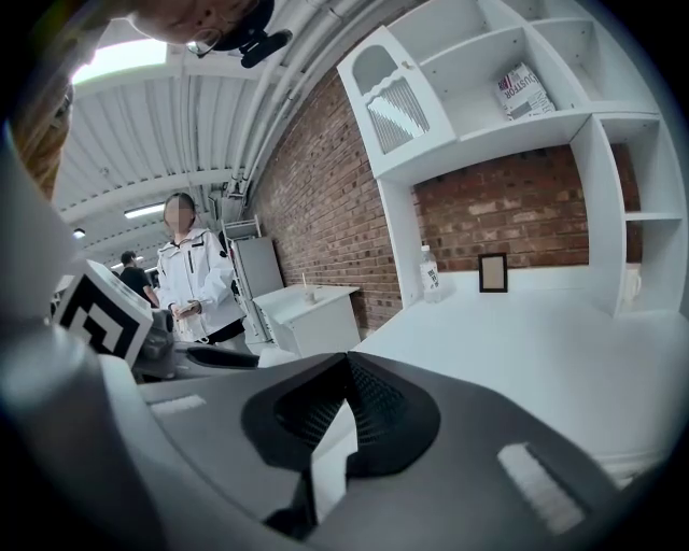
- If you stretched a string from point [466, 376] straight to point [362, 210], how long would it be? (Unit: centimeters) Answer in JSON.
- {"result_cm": 95.8}
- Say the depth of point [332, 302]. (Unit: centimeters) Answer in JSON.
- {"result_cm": 102.8}
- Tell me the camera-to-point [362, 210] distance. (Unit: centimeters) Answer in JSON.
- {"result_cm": 97.5}
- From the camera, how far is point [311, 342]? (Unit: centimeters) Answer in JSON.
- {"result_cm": 92.3}
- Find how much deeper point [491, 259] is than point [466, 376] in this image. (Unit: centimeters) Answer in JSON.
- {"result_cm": 26.0}
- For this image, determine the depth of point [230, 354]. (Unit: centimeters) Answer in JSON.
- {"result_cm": 15.2}
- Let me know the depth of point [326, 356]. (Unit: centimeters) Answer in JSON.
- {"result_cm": 9.8}
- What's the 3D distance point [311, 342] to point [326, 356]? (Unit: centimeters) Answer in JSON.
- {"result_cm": 92.3}
